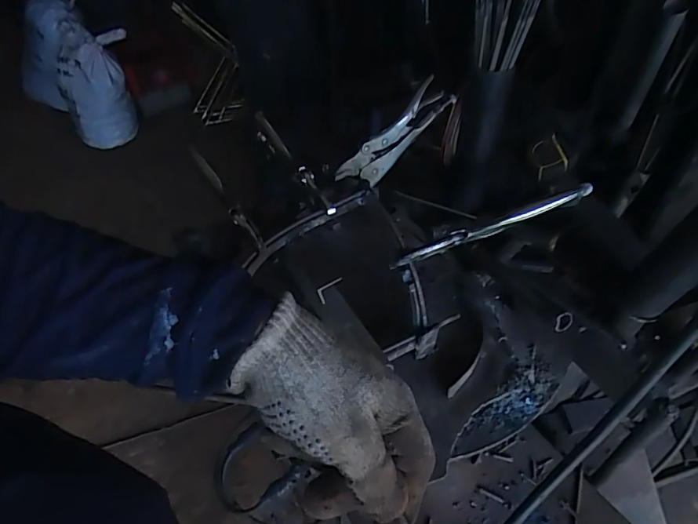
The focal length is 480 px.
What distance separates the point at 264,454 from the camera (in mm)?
1252

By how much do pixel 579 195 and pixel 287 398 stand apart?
37.1 cm

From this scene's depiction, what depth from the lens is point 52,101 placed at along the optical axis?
234.6 centimetres

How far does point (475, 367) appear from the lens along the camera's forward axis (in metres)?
0.484

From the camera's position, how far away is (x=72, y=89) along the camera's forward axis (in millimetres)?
2107

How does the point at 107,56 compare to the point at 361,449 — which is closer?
the point at 361,449

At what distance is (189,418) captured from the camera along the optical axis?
4.310 ft

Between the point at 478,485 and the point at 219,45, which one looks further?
the point at 219,45

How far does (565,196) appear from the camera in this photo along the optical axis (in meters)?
0.474

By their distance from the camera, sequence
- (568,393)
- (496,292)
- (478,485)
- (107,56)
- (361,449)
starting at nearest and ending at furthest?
(361,449) → (496,292) → (478,485) → (568,393) → (107,56)

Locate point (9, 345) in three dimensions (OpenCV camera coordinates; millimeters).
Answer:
(-192, 47, 270)

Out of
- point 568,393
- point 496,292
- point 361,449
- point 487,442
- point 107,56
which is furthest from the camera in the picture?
point 107,56

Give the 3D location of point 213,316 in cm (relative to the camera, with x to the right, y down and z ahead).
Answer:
(-7.5, 3.0, 26.4)

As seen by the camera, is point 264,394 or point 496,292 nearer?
point 264,394

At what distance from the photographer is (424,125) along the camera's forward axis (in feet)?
1.850

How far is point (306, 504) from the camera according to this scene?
0.260m

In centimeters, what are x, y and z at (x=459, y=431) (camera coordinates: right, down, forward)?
(10.1, 15.5, 43.7)

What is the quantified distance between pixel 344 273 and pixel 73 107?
2.150m

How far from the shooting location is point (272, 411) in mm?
257

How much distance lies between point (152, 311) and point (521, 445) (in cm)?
66.8

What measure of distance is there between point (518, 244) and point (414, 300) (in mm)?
227

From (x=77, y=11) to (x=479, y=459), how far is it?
255.8 cm

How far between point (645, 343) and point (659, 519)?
731 millimetres
